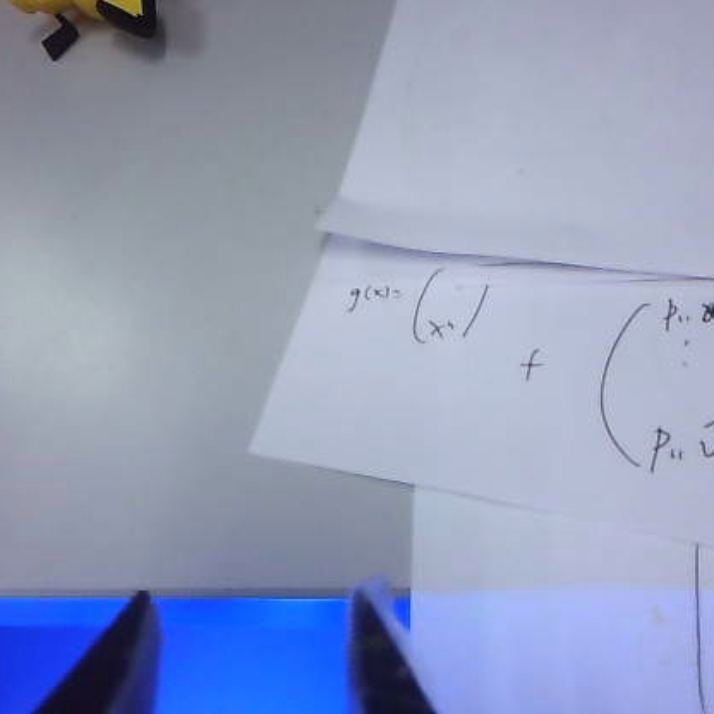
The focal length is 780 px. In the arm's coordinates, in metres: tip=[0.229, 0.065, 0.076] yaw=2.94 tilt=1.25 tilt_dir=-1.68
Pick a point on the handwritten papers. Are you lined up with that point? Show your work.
Handwritten papers: at (622, 232)
Where the gripper would land, going straight down: below the image
Gap right in the image ~ 0.065 m
Gap up in the image ~ 0.102 m
Image right, in the arm's axes = (cos(yaw), sin(yaw)) = (cos(2.94), sin(2.94)) = (-0.980, 0.200)
Image up, in the arm's axes = (-sin(yaw), cos(yaw)) = (-0.200, -0.980)
Move = gap right * image right + gap up * image up = 0.065 * (-0.980, 0.200) + 0.102 * (-0.200, -0.980) = (-0.084, -0.087) m
Goal = tip + move = (0.229, 0.065) + (-0.084, -0.087) = (0.145, -0.022) m
Length of the move = sqrt((-0.084)**2 + (-0.087)**2) = 0.121 m
Lined up (within 0.02 m)? 0.121 >= 0.02, so no
